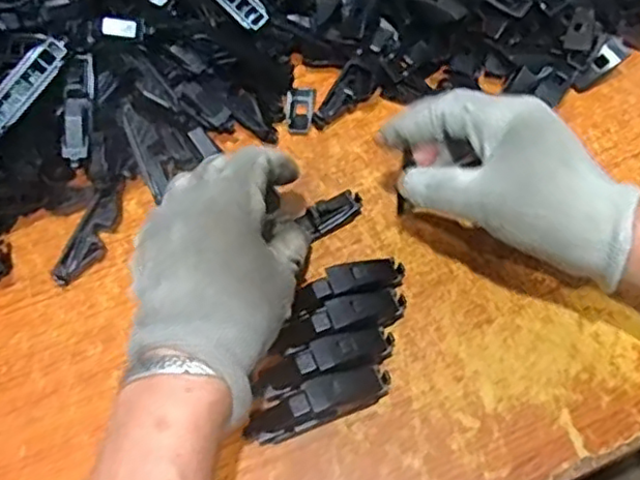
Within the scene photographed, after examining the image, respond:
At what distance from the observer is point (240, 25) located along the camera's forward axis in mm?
462

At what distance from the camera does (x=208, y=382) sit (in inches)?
12.10

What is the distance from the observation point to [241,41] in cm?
46.4

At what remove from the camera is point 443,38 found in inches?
18.44

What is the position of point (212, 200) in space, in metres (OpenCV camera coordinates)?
(-0.054, -0.020, 0.339)

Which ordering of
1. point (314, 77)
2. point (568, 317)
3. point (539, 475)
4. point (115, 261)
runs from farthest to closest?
point (314, 77) > point (115, 261) > point (568, 317) > point (539, 475)

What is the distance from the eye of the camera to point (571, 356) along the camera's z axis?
378 millimetres

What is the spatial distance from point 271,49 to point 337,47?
0.046 meters

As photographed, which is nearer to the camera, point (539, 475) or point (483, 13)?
point (539, 475)

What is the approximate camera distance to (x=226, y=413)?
30.9 centimetres

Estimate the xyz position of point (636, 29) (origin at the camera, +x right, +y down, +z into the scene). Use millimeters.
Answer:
(228, -152, 483)

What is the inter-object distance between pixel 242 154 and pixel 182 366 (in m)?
0.122

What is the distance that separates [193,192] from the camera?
0.358 meters

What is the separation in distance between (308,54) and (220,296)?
251 mm

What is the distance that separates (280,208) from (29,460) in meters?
0.203

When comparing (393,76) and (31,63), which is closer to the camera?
(31,63)

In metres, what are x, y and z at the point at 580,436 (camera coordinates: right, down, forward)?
(0.138, 0.104, 0.356)

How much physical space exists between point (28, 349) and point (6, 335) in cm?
1.8

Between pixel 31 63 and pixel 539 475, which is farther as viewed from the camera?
pixel 31 63

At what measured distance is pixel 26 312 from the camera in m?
0.413

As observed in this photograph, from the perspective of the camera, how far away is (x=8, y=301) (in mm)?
417

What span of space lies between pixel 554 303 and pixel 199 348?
215 mm

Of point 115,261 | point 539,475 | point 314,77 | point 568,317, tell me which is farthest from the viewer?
point 314,77
